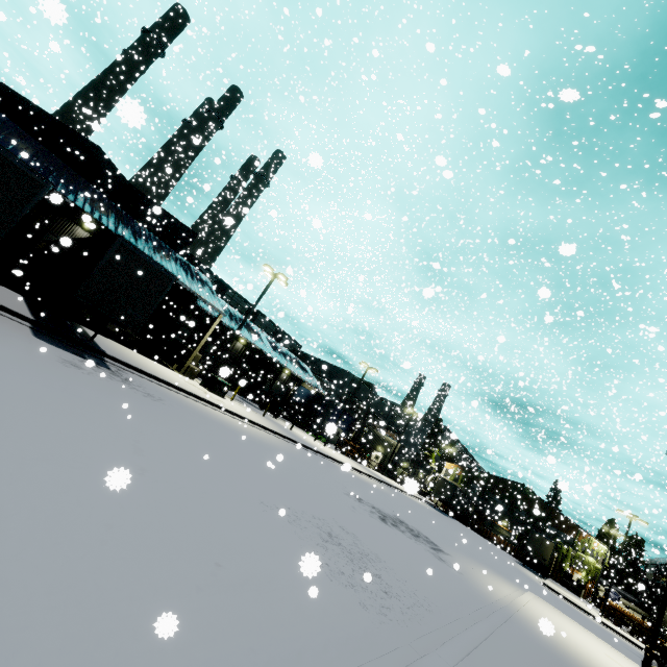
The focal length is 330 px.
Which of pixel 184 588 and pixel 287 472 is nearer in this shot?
pixel 184 588

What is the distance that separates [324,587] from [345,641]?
132 cm

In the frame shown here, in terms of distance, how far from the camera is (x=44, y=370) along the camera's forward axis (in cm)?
886

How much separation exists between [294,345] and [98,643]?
2003 inches

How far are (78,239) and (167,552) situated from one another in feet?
58.2

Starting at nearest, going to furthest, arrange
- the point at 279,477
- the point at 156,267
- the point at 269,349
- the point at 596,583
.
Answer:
the point at 279,477
the point at 156,267
the point at 269,349
the point at 596,583

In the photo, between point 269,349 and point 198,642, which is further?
point 269,349

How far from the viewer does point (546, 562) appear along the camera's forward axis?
124 ft

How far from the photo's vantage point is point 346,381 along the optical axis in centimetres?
4806

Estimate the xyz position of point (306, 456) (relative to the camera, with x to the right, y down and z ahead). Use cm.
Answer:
(-177, 821, 2217)

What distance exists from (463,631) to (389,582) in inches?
74.0

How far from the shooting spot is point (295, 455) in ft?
64.7

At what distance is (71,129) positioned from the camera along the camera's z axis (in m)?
22.3

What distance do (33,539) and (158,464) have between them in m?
3.86

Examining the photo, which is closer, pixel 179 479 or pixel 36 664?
pixel 36 664

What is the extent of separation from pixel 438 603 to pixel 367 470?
30.1 meters

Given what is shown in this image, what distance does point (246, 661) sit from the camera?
12.0 ft

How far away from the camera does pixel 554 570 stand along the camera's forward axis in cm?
4812

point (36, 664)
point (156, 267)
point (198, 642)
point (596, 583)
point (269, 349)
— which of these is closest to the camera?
point (36, 664)

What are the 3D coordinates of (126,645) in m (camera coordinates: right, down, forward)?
(-1.89, 2.85, 3.05)

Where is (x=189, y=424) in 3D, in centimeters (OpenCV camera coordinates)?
(-531, 335, 1227)

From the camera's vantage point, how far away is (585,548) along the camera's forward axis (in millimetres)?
47656

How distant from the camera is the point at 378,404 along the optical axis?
56.4 metres
